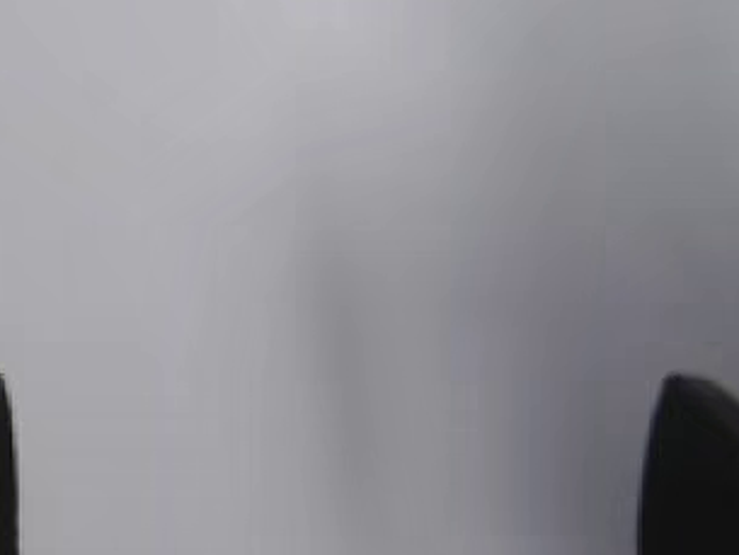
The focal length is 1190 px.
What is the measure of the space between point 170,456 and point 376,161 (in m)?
0.09

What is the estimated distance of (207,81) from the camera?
0.887 ft

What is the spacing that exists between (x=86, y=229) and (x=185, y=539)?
0.253 ft

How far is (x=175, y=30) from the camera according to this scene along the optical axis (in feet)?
0.88

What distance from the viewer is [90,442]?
11.28 inches

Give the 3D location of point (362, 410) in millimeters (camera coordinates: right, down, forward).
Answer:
(-2, 31, 282)

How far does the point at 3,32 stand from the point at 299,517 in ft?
0.44

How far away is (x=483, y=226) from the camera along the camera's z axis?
27.2 cm

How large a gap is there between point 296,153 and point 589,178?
0.07 metres

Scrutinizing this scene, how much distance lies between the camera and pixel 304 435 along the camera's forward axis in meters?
0.28

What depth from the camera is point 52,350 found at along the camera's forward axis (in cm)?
28.4

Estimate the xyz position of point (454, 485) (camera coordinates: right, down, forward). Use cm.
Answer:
(1.9, 4.7, 28.3)

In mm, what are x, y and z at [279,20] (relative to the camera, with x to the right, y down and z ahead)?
(-20, -58, 267)

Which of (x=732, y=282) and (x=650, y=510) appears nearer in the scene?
(x=650, y=510)

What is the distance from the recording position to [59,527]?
0.951 feet

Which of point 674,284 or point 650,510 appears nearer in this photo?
point 650,510

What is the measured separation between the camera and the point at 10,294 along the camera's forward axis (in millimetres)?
282

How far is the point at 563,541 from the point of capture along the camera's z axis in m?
0.28

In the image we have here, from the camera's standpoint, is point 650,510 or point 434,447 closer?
point 650,510

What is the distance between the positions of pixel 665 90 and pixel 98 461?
0.16 metres

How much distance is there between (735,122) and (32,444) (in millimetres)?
177
